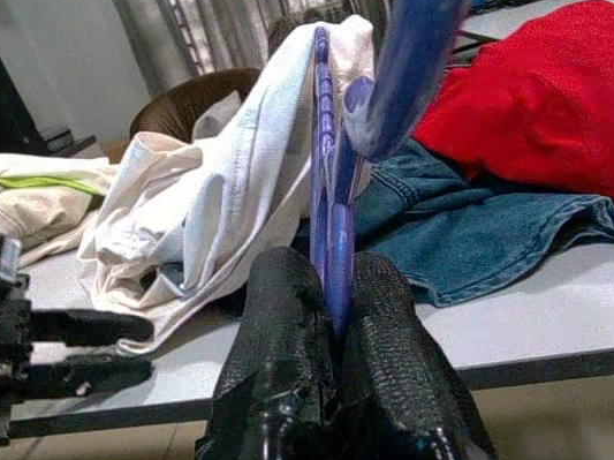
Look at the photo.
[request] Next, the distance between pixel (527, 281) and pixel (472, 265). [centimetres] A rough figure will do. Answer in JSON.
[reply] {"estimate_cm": 3}
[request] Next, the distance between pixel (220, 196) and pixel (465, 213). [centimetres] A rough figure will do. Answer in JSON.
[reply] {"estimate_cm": 19}
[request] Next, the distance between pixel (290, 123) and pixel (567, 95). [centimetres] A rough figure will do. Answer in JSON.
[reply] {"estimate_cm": 20}
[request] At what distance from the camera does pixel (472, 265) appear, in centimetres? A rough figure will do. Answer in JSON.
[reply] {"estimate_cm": 30}
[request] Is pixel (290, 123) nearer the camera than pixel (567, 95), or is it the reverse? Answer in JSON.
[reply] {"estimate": "pixel (290, 123)"}
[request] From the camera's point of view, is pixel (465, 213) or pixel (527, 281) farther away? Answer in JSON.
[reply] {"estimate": "pixel (465, 213)"}
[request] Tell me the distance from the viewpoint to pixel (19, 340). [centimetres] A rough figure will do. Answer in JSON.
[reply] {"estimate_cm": 26}
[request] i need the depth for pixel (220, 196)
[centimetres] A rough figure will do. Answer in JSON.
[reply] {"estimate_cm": 26}
